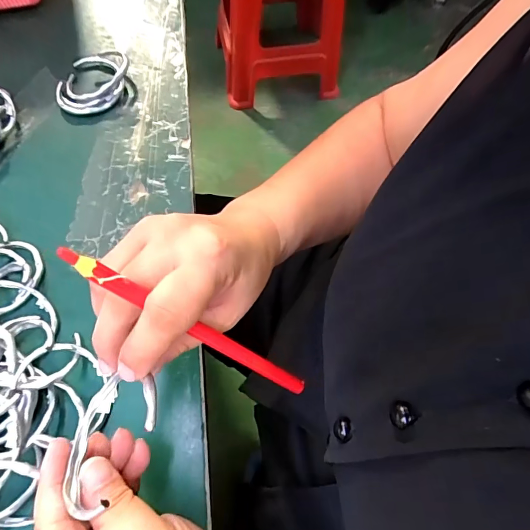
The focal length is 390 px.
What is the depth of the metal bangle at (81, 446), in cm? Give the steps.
Edge pixels: (151, 375), (69, 514)
True span parallel to the image plane ≈ 7.6 cm
Span in the image = √((151 - 69)² + (514 - 375)²) = 161 px
Distance from the camera = focal length · true span / span in the image = 390 · 7.6 / 161 = 18.4 cm
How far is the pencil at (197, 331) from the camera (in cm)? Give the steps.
Edge pixels: (57, 249), (301, 391)
True span parallel to the image plane ≈ 14.8 cm
Span in the image = √((301 - 57)² + (391 - 249)²) = 282 px
Distance from the camera = focal length · true span / span in the image = 390 · 14.8 / 282 = 20.5 cm
